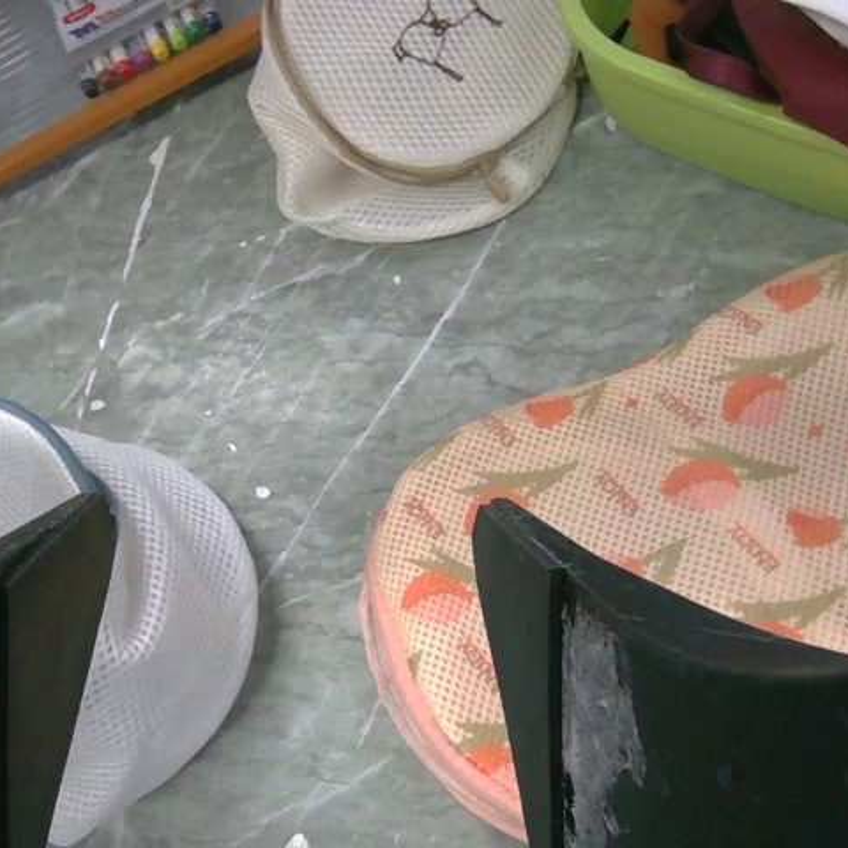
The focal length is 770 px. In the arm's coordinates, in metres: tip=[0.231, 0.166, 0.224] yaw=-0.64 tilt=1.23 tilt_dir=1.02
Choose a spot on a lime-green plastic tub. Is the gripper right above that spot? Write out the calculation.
Lime-green plastic tub: at (760, 151)
Where the gripper would land: (417, 610)
Error right in the picture ~ 0.159 m
Error up in the picture ~ 0.187 m
Picture right, in the arm's axes = (cos(yaw), sin(yaw)) = (cos(-0.64), sin(-0.64)) = (0.802, -0.597)
Picture up, in the arm's axes = (-sin(yaw), cos(yaw)) = (0.597, 0.802)
Move = error right * picture right + error up * picture up = 0.159 * (0.802, -0.597) + 0.187 * (0.597, 0.802) = (0.239, 0.055) m
Goal = tip + move = (0.231, 0.166) + (0.239, 0.055) = (0.470, 0.221) m
Length of the move = sqrt(0.239**2 + 0.055**2) = 0.245 m
Lined up (within 0.02 m)? 0.245 >= 0.02, so no
